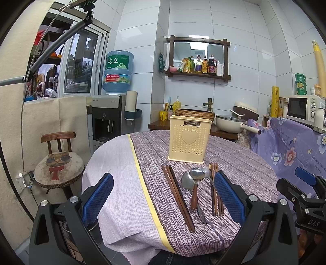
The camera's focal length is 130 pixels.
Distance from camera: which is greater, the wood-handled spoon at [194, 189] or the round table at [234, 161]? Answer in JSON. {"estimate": "round table"}
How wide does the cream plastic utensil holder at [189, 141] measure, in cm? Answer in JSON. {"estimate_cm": 12.9}
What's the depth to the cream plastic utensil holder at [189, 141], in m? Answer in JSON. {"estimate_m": 0.413}
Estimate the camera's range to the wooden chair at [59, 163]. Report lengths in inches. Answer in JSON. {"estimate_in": 18.9}
